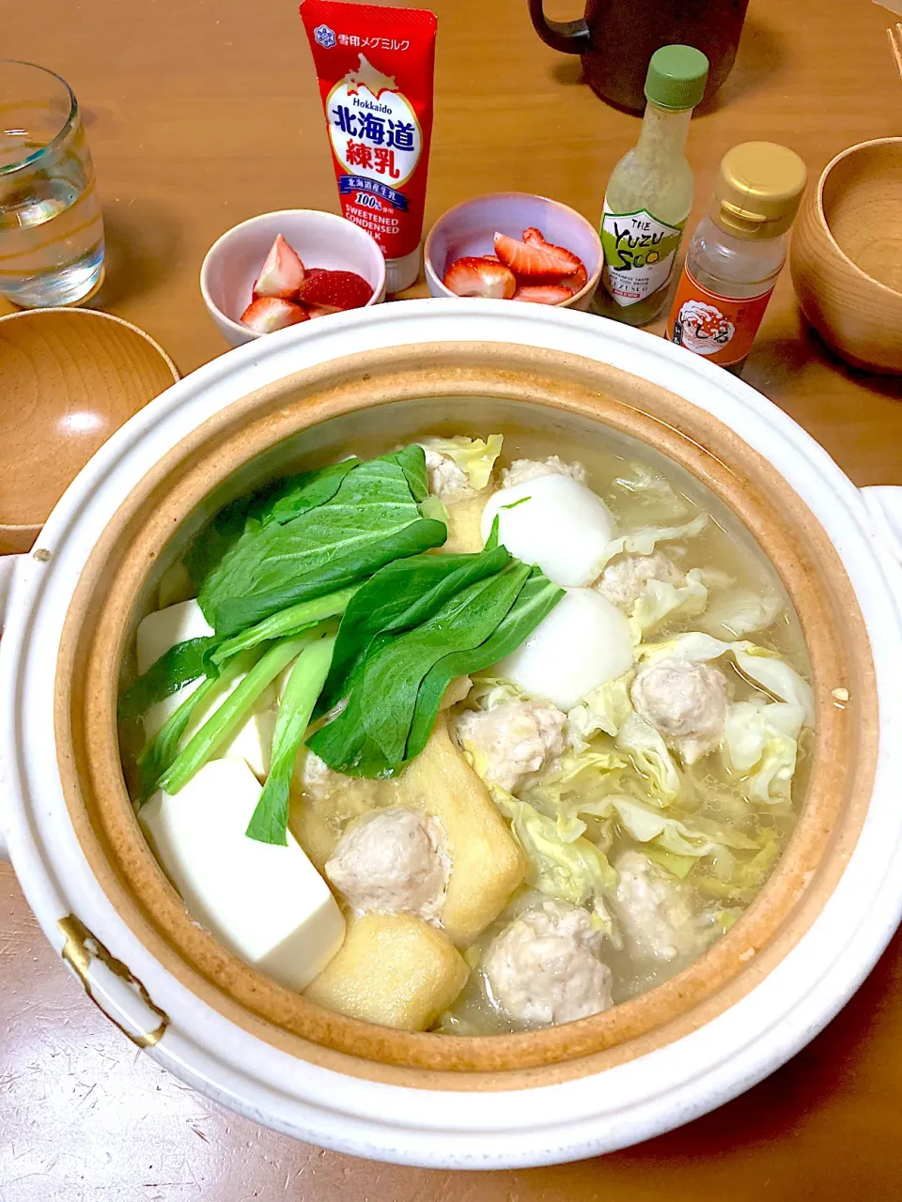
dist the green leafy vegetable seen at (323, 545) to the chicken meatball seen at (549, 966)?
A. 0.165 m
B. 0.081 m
A
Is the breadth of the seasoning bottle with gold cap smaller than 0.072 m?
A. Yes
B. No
A
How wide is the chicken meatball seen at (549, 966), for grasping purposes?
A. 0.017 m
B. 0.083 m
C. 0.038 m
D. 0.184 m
C
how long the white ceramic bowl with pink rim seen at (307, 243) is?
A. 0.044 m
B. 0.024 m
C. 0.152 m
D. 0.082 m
D
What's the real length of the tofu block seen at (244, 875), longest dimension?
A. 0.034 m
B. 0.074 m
B
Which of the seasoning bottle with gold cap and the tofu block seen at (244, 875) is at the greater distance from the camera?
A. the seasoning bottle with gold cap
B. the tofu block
A
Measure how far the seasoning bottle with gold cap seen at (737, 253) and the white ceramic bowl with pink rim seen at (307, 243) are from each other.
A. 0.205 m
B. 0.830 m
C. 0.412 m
A
